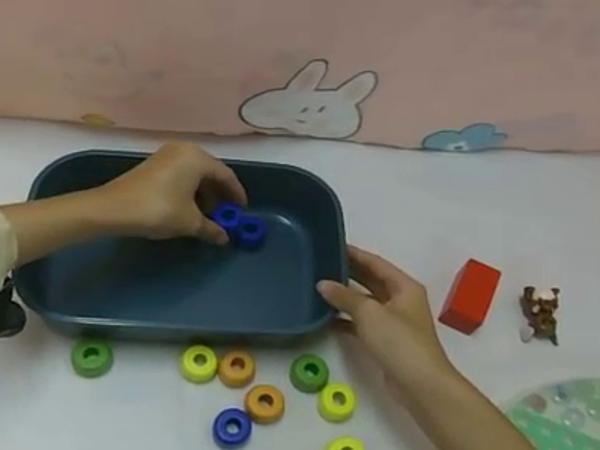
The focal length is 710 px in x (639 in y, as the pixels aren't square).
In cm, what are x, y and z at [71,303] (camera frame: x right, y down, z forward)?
(-18.0, 6.8, 55.4)

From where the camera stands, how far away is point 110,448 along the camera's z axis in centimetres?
50.7

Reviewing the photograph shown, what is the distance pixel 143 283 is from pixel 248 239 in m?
0.096

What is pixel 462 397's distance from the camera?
1.480 ft

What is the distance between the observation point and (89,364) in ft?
1.730

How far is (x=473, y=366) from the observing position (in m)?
0.603

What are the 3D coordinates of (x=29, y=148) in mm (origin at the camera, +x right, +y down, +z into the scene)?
(-249, -78, 637)

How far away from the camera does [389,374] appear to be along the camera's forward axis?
0.473 metres

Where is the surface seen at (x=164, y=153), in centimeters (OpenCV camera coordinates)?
(-9.9, -5.8, 50.9)

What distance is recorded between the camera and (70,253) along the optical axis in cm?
57.5

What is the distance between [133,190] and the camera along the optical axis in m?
0.466

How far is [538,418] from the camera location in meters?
0.574

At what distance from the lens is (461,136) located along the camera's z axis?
69.3cm
